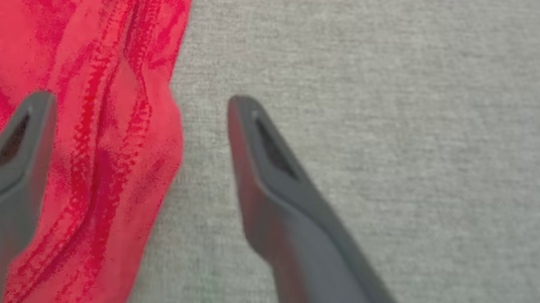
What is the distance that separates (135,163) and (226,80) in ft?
0.15

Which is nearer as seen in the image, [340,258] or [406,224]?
[340,258]

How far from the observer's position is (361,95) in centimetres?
16.8

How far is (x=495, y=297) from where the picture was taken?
0.15 metres

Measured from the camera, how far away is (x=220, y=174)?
5.76 inches

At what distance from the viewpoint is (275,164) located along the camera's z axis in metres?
0.10

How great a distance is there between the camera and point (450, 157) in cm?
16.3

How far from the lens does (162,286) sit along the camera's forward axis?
5.12 inches

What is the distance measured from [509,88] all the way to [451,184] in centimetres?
4.5

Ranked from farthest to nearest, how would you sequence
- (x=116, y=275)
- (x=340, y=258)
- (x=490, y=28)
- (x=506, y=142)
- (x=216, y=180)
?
(x=490, y=28) > (x=506, y=142) > (x=216, y=180) > (x=116, y=275) > (x=340, y=258)

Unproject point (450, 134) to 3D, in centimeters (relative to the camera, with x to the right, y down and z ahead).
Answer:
(5.3, -0.6, 16.7)

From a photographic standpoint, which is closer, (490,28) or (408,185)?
(408,185)

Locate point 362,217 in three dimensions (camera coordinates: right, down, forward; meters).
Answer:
(0.024, 0.018, 0.149)

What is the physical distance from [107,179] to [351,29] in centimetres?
10.2

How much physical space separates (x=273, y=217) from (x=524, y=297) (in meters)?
0.09

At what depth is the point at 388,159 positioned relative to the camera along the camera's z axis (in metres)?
0.16

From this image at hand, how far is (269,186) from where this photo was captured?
0.09 meters

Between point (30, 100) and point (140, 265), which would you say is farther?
point (140, 265)

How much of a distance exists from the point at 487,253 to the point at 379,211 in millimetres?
28

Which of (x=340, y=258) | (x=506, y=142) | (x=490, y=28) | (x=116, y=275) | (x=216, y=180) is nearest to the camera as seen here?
(x=340, y=258)

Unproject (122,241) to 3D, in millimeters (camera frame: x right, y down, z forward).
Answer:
(-37, 23, 124)

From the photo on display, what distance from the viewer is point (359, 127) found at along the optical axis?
16.2cm

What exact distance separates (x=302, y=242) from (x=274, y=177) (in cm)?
1.3
